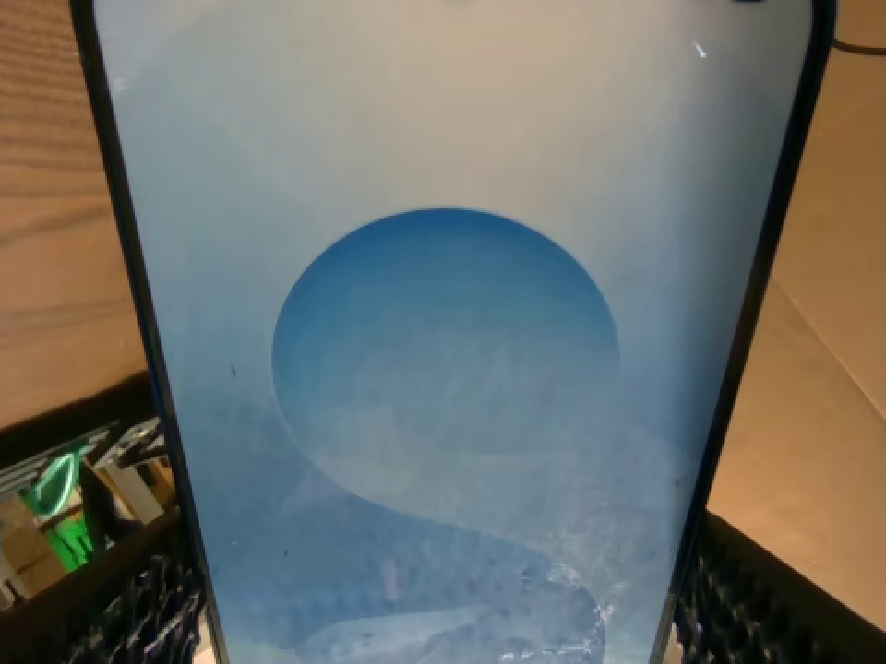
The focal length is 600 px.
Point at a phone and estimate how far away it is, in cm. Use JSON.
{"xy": [453, 190], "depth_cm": 6.5}
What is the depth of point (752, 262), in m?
0.070
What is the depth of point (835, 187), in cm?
74.0
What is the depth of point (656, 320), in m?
0.072
